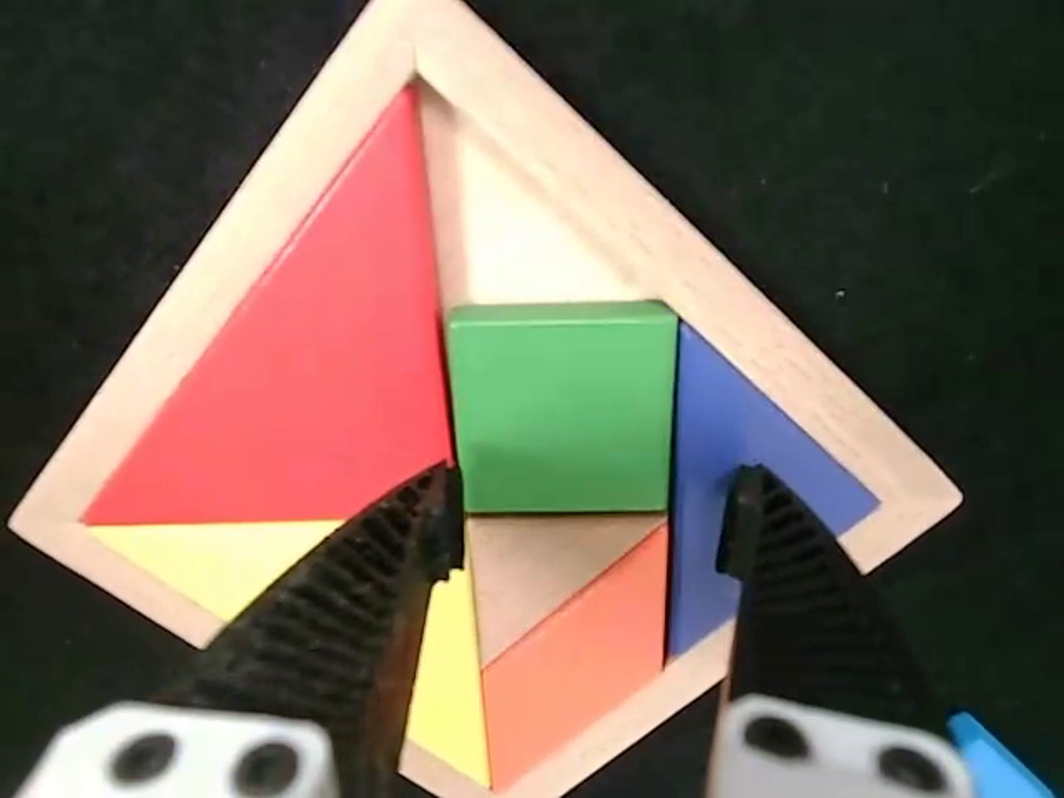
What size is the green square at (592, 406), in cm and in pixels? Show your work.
Real span: about 3.5 cm
Opposite edges: (455, 408), (673, 406)
Span in pixels = sqrt((673 - 455)^2 + (408 - 406)^2) = 218 px
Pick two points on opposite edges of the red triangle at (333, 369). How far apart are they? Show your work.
Real span: about 4.1 cm
Opposite edges: (243, 301), (449, 457)
Span in pixels = sqrt((449 - 243)^2 + (457 - 301)^2) = 258 px
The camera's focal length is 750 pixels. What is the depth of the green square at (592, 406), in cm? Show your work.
Depth = focal length * real span / span in pixels = 750 * 3.5 / 218 = 12.0 cm
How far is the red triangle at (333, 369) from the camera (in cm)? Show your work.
Depth = focal length * real span / span in pixels = 750 * 4.1 / 258 = 11.9 cm
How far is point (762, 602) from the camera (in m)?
0.095
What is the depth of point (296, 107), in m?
0.110
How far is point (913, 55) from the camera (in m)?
0.106
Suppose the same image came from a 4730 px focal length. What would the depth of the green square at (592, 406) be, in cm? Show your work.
Depth = focal length * real span / span in pixels = 4730 * 3.5 / 218 = 75.9 cm
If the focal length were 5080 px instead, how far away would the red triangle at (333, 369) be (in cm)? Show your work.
Depth = focal length * real span / span in pixels = 5080 * 4.1 / 258 = 80.7 cm
